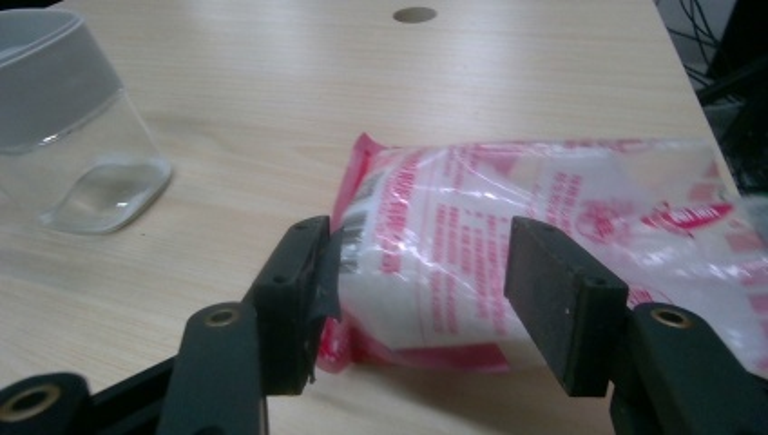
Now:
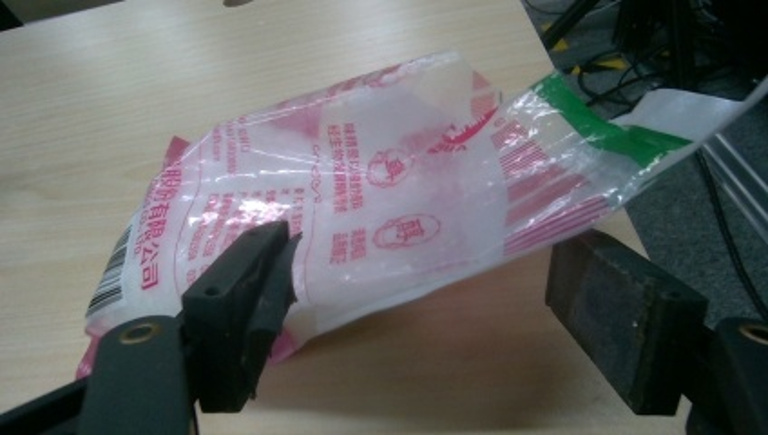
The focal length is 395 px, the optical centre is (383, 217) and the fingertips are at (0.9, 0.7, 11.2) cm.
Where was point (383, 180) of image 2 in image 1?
[591, 233]
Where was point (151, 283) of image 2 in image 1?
[391, 270]
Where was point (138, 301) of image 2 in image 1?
[372, 281]
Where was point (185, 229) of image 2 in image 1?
[424, 231]
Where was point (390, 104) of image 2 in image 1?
[620, 168]
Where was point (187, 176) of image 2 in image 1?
[418, 182]
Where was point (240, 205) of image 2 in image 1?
[465, 221]
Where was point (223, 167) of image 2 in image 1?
[450, 182]
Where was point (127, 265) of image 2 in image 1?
[366, 246]
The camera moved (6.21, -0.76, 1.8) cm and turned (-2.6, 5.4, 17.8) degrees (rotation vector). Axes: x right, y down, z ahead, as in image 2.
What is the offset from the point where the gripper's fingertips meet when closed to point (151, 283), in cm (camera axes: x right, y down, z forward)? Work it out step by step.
In image 1: (391, 270)
Lens distortion: small
Corrected for the turn = (391, 270) rotated by (2.6, -5.4, -17.8) degrees = (367, 253)
Disparity in x = 367 − 151 = 216 px
Pixels from centre = 367 − 383 = -16 px
Depth = (focal length × move right − pixels from centre × move ahead) / disparity = (395 × 6.21 − (-16) × 1.8) / 216 = (2452.95 − (-28.8)) / 216 = 2481.75 / 216 = 11.5 cm
Right of the camera = (x − centre x) × depth / focal length = (151 − 383) × 11.5 / 395 = -6.8 cm
Down from the camera = (y − centre y) × depth / focal length = (283 − 217) × 11.5 / 395 = 1.9 cm
Offset = (right, down, depth) − fingertips = (-6.8, 1.9, 11.5) − (0.9, 0.7, 11.2) = (-7.7, 1.2, 0.3) cm
Is that point where the fingertips would close? no
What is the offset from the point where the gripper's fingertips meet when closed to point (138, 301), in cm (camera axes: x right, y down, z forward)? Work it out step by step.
In image 1: (372, 281)
Lens distortion: small
Corrected for the turn = (372, 281) rotated by (2.6, -5.4, -17.8) degrees = (353, 269)
Disparity in x = 353 − 138 = 215 px
Pixels from centre = 353 − 383 = -30 px
Depth = (focal length × move right − pixels from centre × move ahead) / disparity = (395 × 6.21 − (-30) × 1.8) / 215 = (2452.95 − (-54)) / 215 = 2506.95 / 215 = 11.7 cm
Right of the camera = (x − centre x) × depth / focal length = (138 − 383) × 11.7 / 395 = -7.3 cm
Down from the camera = (y − centre y) × depth / focal length = (301 − 217) × 11.7 / 395 = 2.5 cm
Offset = (right, down, depth) − fingertips = (-7.3, 2.5, 11.7) − (0.9, 0.7, 11.2) = (-8.2, 1.8, 0.5) cm
Is that point where the fingertips would close? no
